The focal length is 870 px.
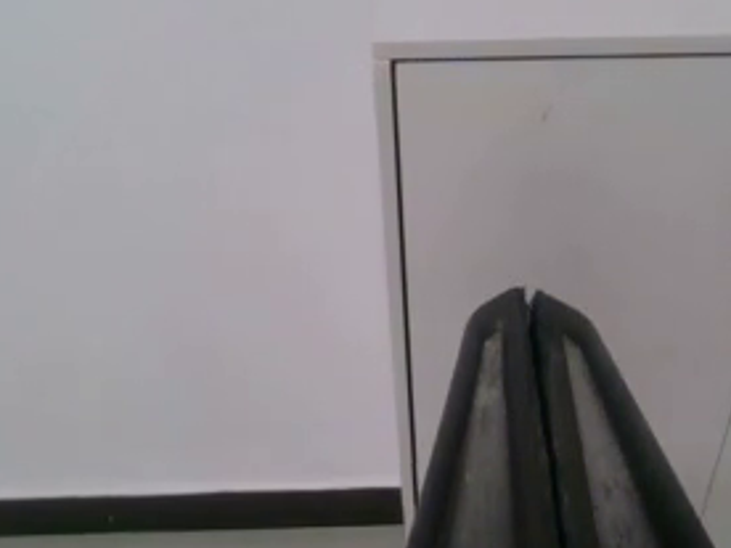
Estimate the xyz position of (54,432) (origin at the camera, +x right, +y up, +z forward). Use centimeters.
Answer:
(-35.7, -18.6, 103.6)

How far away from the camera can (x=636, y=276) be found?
1.774 ft

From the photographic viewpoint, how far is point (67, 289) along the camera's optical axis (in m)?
0.914

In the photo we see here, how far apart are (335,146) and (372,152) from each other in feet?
0.110

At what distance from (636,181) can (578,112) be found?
0.059 meters

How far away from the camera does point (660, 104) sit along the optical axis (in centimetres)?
47.1

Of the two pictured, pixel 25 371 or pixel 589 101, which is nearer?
pixel 589 101

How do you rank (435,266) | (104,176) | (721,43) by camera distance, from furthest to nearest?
(104,176), (435,266), (721,43)

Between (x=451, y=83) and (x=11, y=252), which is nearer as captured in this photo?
(x=451, y=83)

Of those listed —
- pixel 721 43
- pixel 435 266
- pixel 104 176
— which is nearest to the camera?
pixel 721 43

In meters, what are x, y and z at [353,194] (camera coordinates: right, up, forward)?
(-0.009, 0.073, 0.835)

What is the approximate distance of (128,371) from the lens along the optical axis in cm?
97.6

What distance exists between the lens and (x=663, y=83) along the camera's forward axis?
46.4 cm

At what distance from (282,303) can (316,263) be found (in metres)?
0.063

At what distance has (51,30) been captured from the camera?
75.9 centimetres

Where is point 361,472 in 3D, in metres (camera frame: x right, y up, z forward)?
(-0.004, -0.246, 1.064)

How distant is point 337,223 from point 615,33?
17.18 inches

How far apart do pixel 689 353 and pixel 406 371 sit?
7.77 inches

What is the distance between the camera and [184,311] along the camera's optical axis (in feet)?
3.026

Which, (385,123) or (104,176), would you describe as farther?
(104,176)

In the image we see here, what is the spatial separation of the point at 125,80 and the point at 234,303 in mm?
245

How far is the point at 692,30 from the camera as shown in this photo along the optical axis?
0.452 meters

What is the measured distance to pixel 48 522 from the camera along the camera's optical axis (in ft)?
3.679
